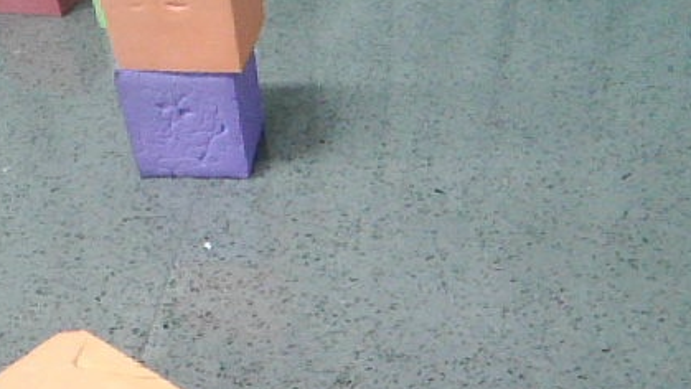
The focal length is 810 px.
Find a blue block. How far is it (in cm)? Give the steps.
Pixel: (195, 124)
Opposite edges: (127, 129), (263, 115)
Size in pixels = √((263 − 127)² + (129 − 115)²) = 137 px
Real size ≈ 7.1 cm
Distance from the camera = focal length × real size ÷ size in pixels = 810 × 7.1 ÷ 137 = 42.0 cm
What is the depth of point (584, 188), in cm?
40.7
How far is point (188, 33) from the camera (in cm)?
37.1
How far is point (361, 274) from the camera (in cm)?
36.7
